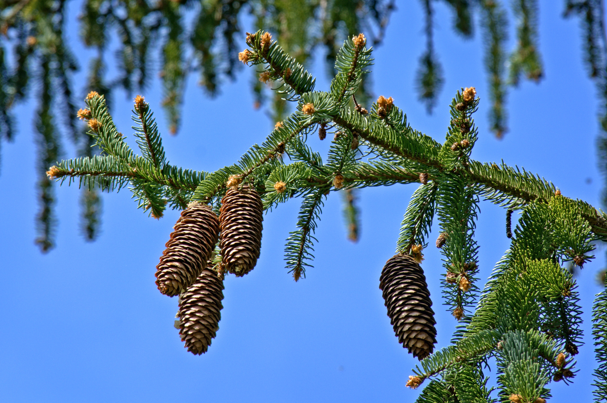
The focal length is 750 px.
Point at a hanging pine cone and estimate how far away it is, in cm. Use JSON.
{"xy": [408, 304], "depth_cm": 80.8}
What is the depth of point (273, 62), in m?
0.796
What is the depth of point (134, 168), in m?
0.882
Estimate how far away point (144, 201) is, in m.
0.911
